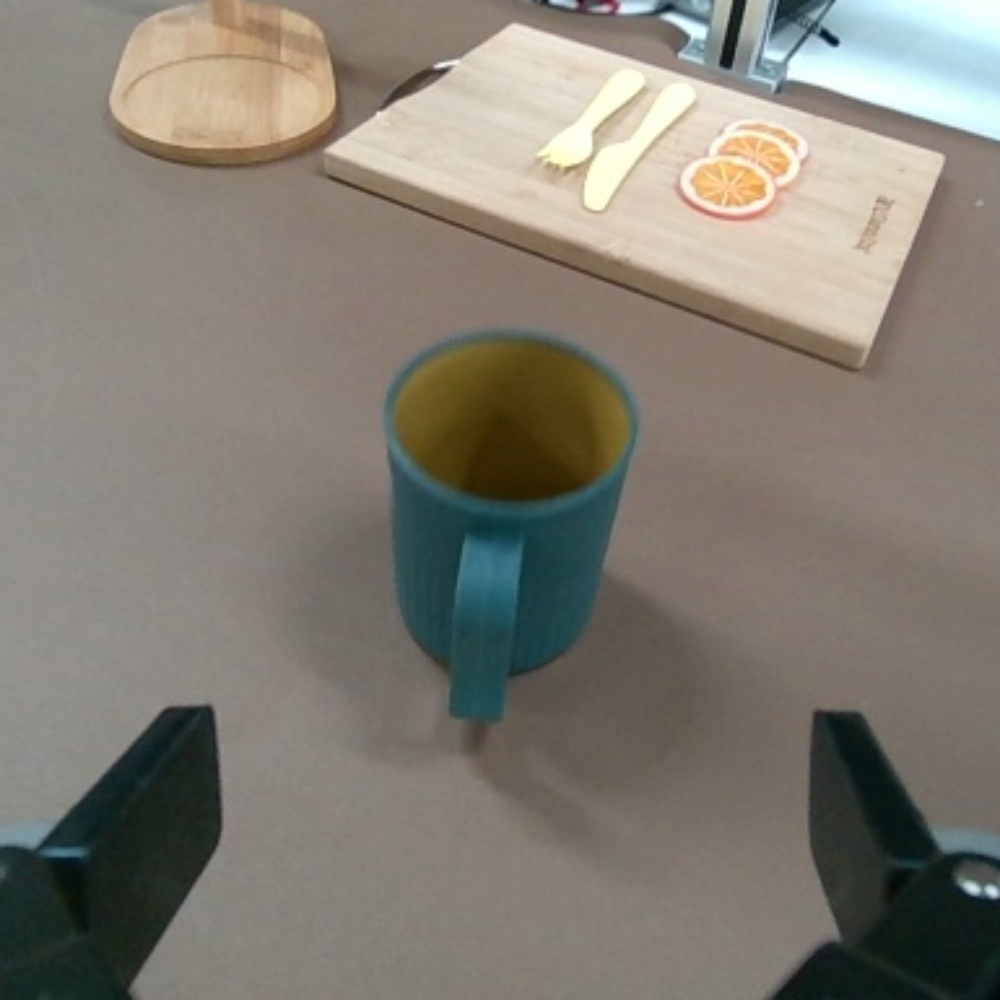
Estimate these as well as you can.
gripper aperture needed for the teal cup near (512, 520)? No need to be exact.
About 7 cm, judging by the image.
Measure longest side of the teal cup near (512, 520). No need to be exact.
Probably 12 cm.
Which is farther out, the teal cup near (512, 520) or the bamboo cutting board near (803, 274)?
The bamboo cutting board is the farther one.
